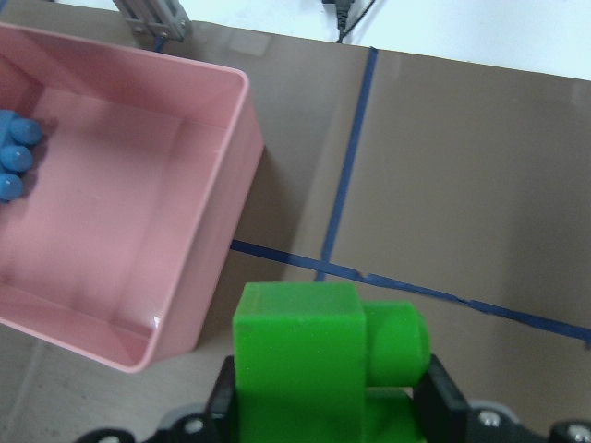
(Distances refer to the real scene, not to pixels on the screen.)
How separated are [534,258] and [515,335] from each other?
68mm

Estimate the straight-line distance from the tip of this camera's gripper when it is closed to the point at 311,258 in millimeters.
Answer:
240

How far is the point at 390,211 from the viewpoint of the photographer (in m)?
0.401

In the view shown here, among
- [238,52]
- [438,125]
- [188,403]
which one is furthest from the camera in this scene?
[238,52]

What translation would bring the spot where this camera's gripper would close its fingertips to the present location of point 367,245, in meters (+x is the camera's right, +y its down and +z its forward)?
(0.052, -0.036, 0.235)

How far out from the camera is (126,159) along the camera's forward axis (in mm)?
455

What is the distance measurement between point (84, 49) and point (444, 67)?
34.3 centimetres

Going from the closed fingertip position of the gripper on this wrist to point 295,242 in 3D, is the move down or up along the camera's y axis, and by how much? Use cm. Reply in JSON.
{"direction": "up", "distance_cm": 3.8}

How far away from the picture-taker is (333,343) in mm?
124

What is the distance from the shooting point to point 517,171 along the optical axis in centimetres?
39.4

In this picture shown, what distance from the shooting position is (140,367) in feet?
0.948

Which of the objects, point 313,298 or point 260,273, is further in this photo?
point 260,273

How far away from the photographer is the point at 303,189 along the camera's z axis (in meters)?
0.419

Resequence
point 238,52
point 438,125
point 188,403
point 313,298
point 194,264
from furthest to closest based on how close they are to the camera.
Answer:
point 238,52 → point 438,125 → point 188,403 → point 194,264 → point 313,298

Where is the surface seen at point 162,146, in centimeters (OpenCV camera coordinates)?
(-14.2, -7.9, 45.2)

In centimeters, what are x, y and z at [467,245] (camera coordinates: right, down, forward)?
(15.1, 2.1, 38.2)

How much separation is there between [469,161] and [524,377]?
7.58 inches

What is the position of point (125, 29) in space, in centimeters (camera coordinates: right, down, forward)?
(-20.3, -22.7, 50.6)

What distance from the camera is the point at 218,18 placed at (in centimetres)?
58.6

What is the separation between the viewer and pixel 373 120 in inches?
16.85

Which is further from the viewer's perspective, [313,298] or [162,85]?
[162,85]

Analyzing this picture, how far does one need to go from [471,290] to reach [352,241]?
0.365ft

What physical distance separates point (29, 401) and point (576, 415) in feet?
1.572

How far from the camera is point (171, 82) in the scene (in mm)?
392

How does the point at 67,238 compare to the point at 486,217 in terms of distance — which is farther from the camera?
the point at 67,238

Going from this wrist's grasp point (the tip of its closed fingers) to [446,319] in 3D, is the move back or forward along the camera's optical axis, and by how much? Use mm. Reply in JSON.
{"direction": "forward", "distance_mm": 208}

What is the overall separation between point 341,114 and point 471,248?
18.0 centimetres
